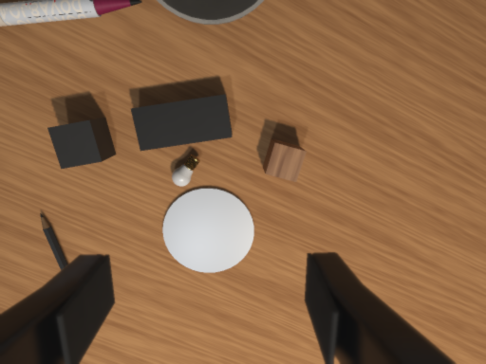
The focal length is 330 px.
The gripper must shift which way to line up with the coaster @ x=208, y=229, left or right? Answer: Left
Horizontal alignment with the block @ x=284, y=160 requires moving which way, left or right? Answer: Right
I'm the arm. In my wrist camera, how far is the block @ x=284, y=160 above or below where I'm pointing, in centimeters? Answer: Up: 0.2 cm
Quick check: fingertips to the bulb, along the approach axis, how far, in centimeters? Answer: ~21.2 cm
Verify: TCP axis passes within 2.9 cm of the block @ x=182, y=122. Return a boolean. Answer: False
